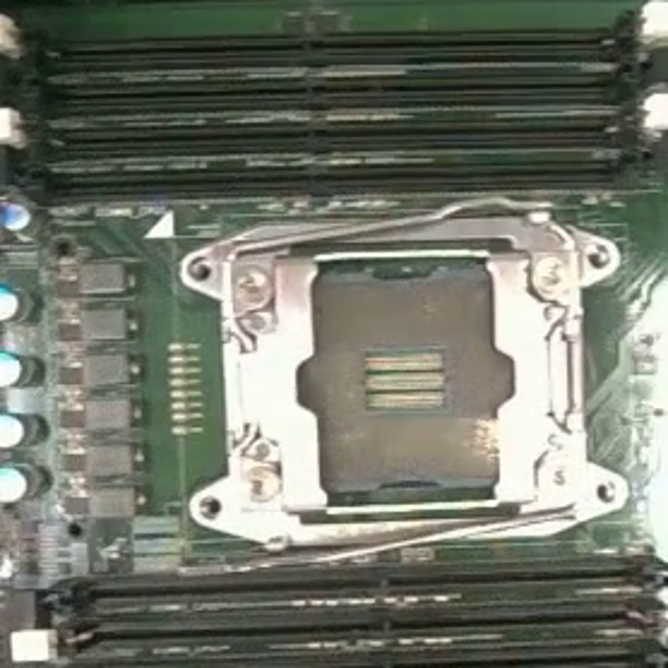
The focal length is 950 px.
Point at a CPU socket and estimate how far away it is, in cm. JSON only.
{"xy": [400, 349], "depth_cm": 22.2}
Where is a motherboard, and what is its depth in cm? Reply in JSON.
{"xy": [215, 395], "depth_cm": 22.4}
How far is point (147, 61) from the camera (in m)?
0.218
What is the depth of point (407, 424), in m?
0.223
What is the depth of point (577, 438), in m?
0.224
